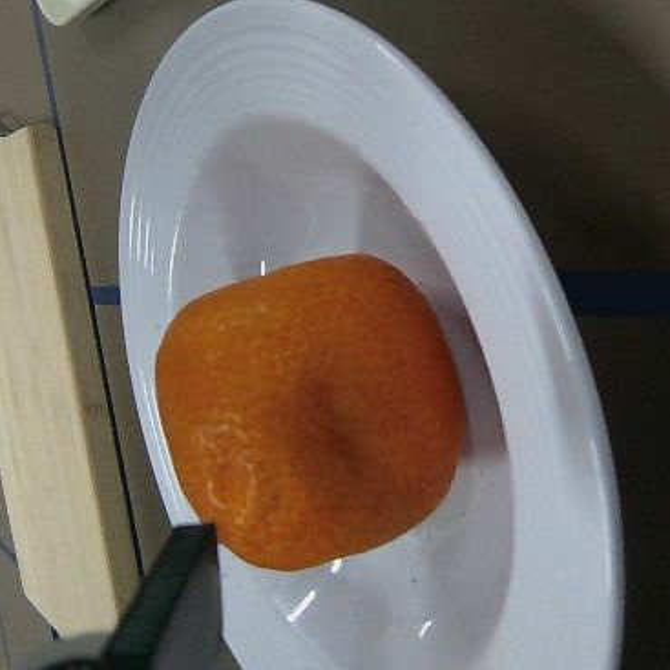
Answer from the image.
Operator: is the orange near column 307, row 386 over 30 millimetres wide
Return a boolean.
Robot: true
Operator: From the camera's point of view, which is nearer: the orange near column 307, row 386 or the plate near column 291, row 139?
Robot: orange
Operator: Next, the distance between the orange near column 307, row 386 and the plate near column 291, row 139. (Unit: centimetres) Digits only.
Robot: 7.5
